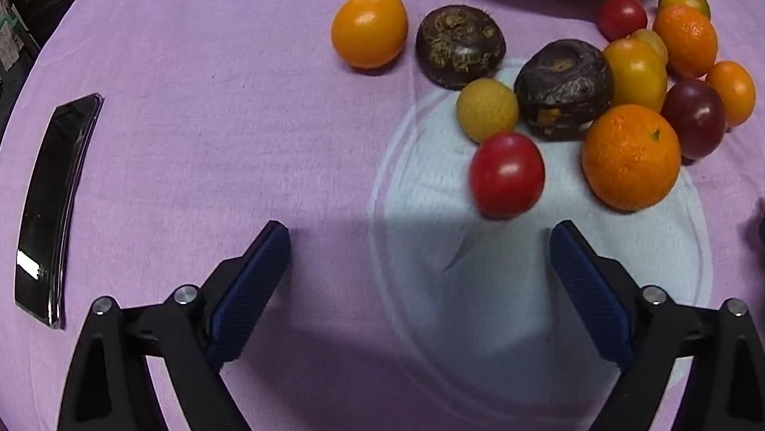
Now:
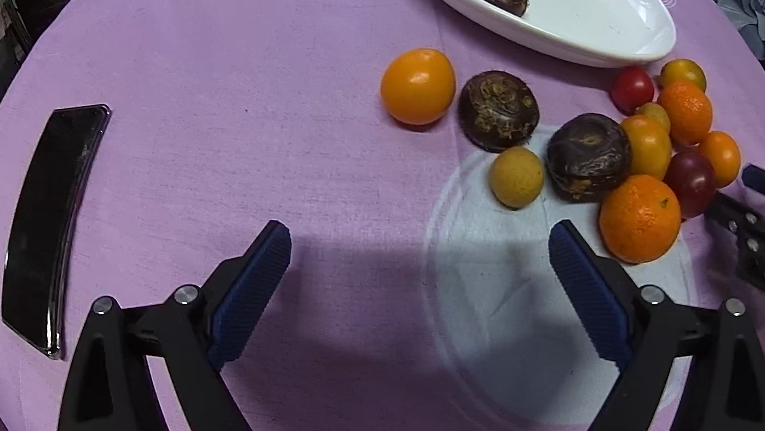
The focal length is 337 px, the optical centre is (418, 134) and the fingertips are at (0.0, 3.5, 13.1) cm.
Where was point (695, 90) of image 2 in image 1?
[695, 14]
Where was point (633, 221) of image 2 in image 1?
[616, 157]
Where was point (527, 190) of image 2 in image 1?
[486, 125]
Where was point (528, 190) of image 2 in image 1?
[488, 125]
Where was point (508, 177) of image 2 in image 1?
[467, 113]
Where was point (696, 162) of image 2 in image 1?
[699, 91]
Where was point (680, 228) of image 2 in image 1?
[683, 168]
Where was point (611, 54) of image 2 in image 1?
out of view
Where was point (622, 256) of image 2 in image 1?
[610, 201]
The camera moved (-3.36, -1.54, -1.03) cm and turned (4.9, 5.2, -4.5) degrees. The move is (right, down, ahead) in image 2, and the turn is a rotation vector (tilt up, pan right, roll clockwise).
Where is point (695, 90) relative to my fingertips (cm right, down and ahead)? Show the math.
Same point in image 1: (695, 14)
Lens distortion: too large to triangulate
Depth ≈ 16.7 cm
Right of the camera ≈ 18.5 cm
Down from the camera ≈ -2.9 cm
Offset = (right, down, depth) - fingertips = (18.5, -2.9, 16.7) - (0.0, 3.5, 13.1) = (18.5, -6.4, 3.6) cm
Between the fingers? no
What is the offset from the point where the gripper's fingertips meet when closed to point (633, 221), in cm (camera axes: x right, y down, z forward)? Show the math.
Same point in image 1: (616, 157)
Lens distortion: too large to triangulate
Depth ≈ 12.3 cm
Right of the camera ≈ 9.5 cm
Down from the camera ≈ 3.9 cm
Offset = (right, down, depth) - fingertips = (9.5, 3.9, 12.3) - (0.0, 3.5, 13.1) = (9.5, 0.4, -0.8) cm
Between the fingers? no
